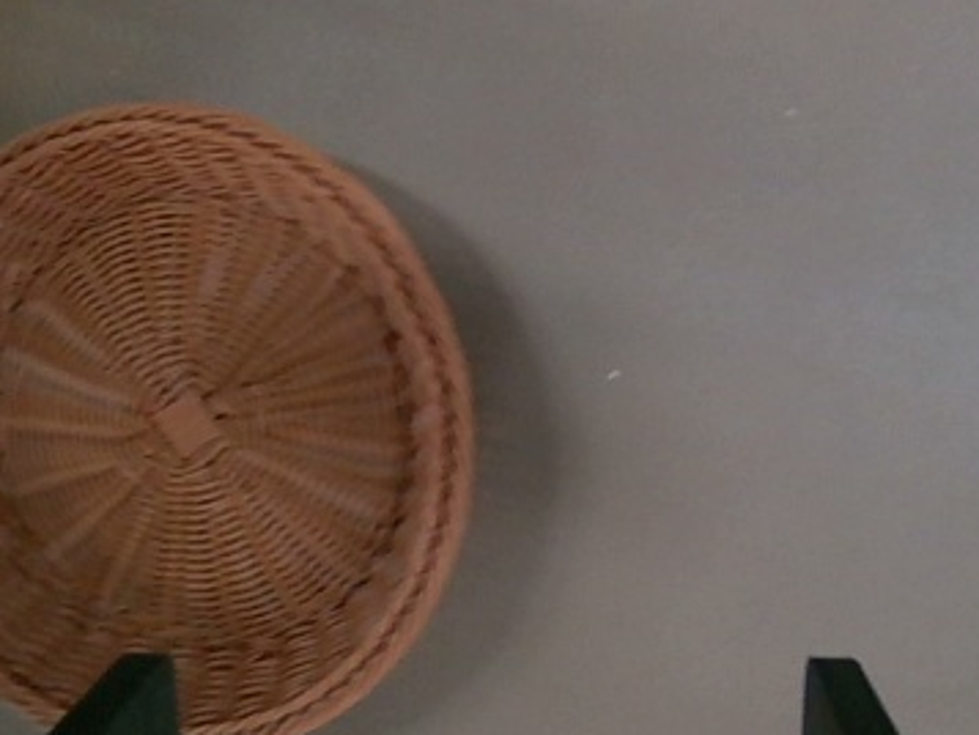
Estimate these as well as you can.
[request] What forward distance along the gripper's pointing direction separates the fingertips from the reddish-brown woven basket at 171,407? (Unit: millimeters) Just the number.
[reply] 340
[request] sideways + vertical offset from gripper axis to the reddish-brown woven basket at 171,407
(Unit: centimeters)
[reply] left: 17.9; down: 4.0
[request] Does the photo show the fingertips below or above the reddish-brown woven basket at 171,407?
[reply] below
